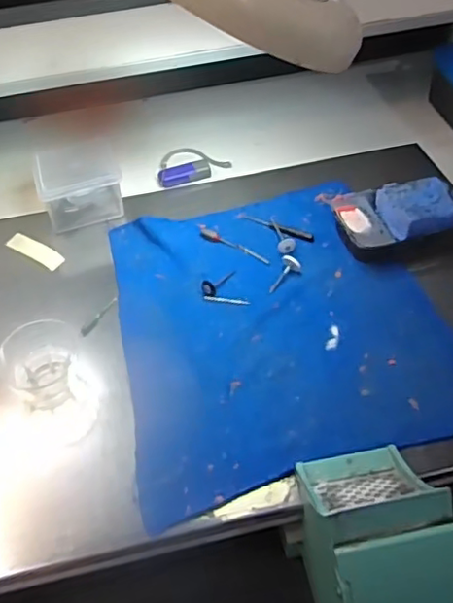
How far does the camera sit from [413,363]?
0.511 m

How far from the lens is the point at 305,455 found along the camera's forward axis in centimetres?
46.9

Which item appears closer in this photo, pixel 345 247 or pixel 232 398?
pixel 232 398

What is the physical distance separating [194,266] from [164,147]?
0.735 feet

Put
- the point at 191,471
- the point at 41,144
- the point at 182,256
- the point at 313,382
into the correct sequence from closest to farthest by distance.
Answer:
the point at 191,471 → the point at 313,382 → the point at 182,256 → the point at 41,144

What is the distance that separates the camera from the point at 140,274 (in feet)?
1.879

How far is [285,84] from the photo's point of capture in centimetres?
79.0

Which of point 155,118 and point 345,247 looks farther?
point 155,118

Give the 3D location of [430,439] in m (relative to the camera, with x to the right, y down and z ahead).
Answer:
(0.149, 0.096, 0.476)

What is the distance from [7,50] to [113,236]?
0.279 meters

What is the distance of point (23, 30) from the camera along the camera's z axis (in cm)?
68.3

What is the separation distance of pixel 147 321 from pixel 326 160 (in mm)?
321

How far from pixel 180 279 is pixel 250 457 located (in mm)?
177

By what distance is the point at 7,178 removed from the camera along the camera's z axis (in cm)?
69.1

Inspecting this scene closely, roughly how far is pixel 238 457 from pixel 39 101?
0.604 meters

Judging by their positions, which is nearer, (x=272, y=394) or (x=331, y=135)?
(x=272, y=394)

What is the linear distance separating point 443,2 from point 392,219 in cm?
49.0

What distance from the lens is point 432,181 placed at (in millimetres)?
600

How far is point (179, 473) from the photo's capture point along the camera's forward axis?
0.459 metres

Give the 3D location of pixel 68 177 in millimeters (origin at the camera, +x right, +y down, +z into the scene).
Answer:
(-169, -133, 606)

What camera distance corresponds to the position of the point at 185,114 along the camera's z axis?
0.758 metres

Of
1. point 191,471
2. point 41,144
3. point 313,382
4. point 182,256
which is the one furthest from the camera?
point 41,144

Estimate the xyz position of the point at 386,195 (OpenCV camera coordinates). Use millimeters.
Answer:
(161, -108, 589)
